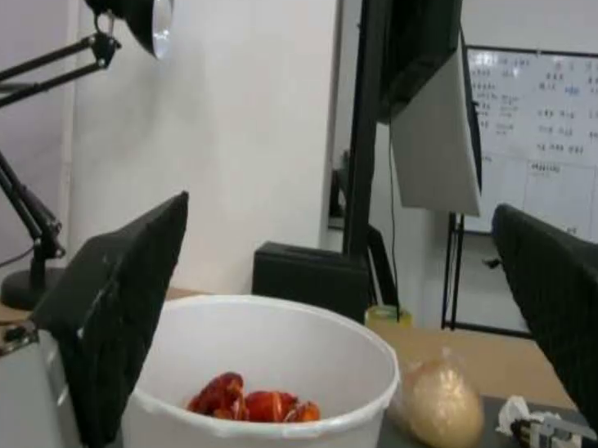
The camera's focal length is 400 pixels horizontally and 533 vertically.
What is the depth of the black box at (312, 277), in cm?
67.8
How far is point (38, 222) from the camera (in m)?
0.665
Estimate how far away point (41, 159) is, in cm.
80.4
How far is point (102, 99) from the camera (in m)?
0.837
